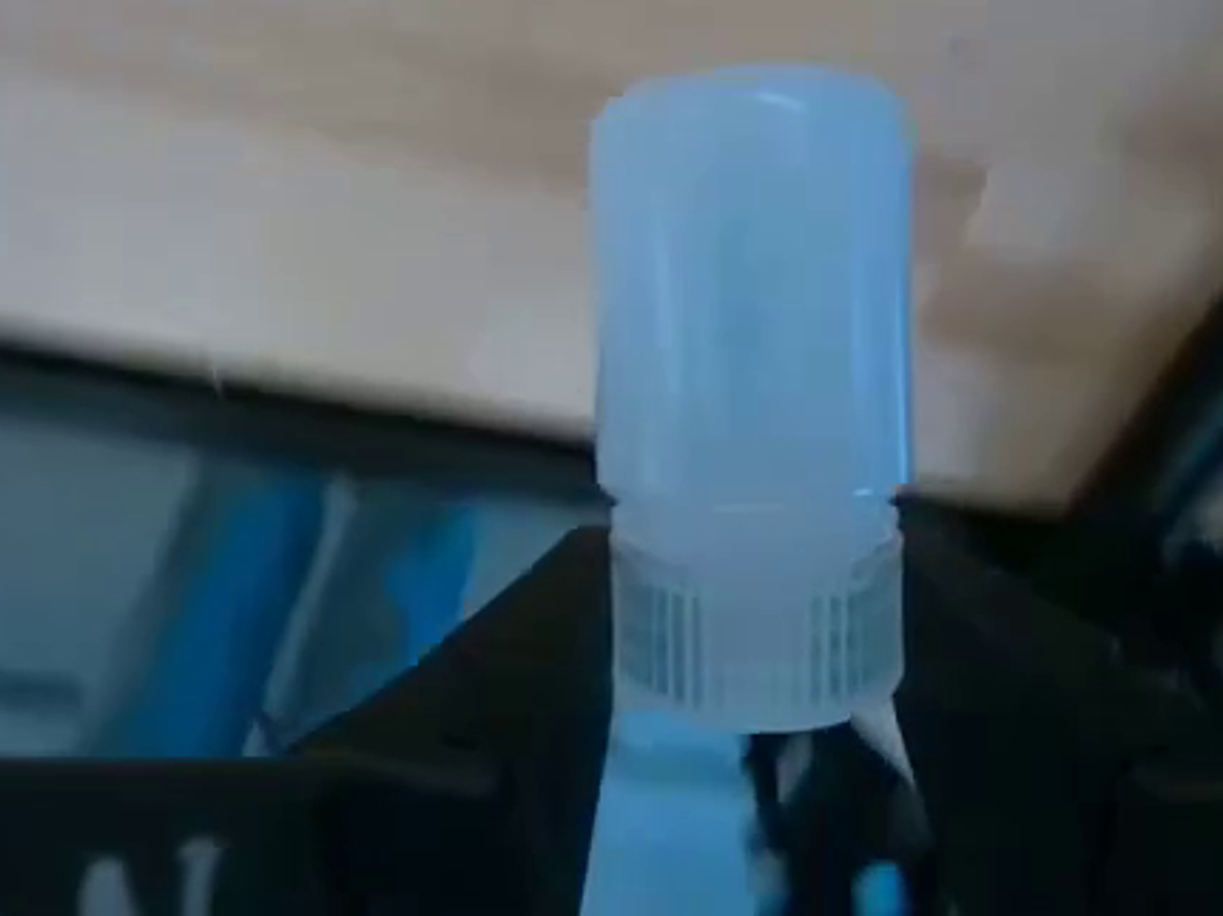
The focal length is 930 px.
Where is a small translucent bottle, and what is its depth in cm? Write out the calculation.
Pixel: (749, 291)
Edge pixels: (748, 69), (754, 732)
Span in the image = sqrt((754 - 748)^2 + (732 - 69)^2) = 663 px
Actual span ≈ 6.4 cm
Distance from the camera = focal length * actual span / span in the image = 930 * 6.4 / 663 = 9.0 cm
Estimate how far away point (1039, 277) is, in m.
0.212
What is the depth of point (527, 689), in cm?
6.5
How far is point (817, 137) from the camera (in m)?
0.088
